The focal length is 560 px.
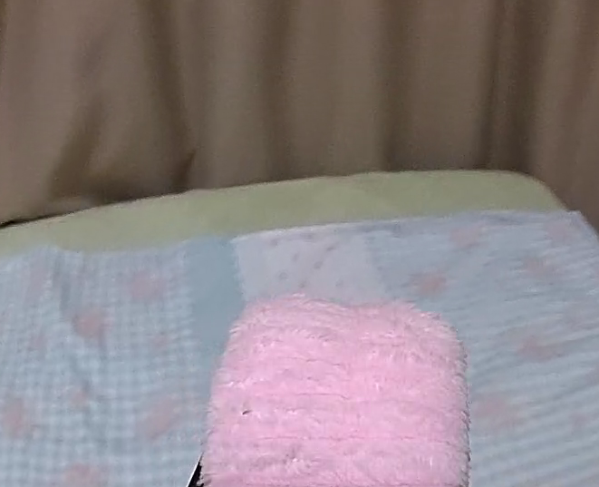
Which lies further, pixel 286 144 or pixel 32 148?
pixel 286 144

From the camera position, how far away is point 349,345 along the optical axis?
116 millimetres

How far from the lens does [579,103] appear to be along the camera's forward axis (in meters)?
0.881

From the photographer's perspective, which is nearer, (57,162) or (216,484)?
(216,484)

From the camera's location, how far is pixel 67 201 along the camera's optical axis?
0.867 meters

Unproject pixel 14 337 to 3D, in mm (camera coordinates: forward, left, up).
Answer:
(631, 360, -106)

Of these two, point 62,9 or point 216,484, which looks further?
point 62,9

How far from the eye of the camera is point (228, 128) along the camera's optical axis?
35.67 inches

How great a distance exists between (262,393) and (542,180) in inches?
39.39

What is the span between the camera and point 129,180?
90.3 cm

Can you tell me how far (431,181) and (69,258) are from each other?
592 millimetres

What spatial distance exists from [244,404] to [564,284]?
0.723 m

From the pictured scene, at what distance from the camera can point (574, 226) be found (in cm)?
83.3

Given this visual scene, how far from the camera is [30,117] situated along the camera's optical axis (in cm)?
79.0

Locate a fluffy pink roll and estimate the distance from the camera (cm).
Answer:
(337,455), 9.8 cm

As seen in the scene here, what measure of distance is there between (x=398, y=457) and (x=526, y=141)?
0.986 metres

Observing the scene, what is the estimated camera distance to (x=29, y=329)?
643 millimetres

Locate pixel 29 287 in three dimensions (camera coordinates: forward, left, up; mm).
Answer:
(701, 370, -48)
